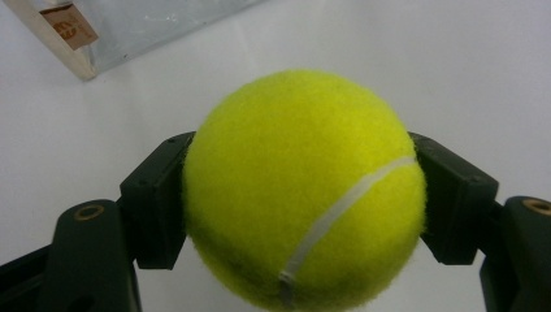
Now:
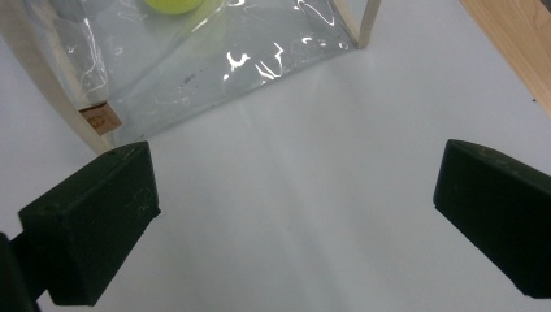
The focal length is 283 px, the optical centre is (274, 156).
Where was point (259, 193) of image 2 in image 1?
hidden
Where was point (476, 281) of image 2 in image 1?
hidden
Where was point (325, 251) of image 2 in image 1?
hidden
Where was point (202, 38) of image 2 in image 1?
out of view
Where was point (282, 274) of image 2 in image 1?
hidden
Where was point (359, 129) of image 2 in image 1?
[373, 55]
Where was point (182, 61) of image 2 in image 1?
out of view
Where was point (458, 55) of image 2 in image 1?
out of view
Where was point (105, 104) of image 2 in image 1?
[72, 6]
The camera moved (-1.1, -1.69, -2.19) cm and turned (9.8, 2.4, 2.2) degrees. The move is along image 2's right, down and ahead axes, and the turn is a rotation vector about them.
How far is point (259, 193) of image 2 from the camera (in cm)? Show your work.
Match in image 1: hidden, so can't triangulate
Depth by eye ≈ 22.6 cm
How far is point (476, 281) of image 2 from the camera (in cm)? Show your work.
Match in image 1: hidden, so can't triangulate
Depth by eye ≈ 21.4 cm
